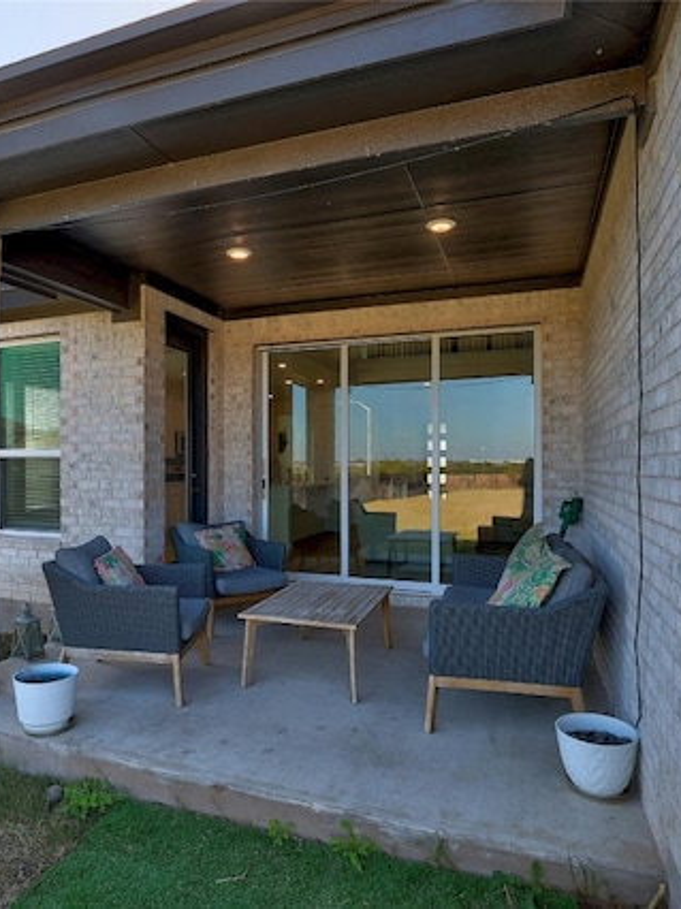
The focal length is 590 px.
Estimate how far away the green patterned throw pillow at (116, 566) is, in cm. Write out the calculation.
Endpoints: (112, 546), (140, 587)
Real span: about 33.6 cm
Span in the image = sqrt((140 - 112)^2 + (587 - 546)^2) = 50 px
Depth = focal length * real span / span in the image = 590 * 33.6 / 50 = 396.5 cm
